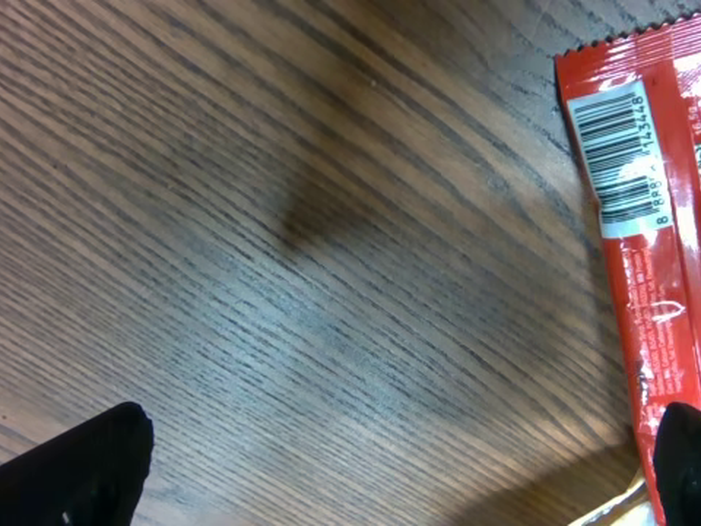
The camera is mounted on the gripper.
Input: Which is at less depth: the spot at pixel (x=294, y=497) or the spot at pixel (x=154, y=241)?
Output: The spot at pixel (x=154, y=241)
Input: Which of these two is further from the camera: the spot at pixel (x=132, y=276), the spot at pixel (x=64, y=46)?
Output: The spot at pixel (x=132, y=276)
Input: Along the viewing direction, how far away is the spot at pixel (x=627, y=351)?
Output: 0.117 m
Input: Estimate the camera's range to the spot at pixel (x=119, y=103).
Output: 0.123 m
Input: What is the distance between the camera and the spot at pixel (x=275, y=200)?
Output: 0.125 m
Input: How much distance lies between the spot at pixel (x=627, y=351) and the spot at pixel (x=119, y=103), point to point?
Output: 0.144 m
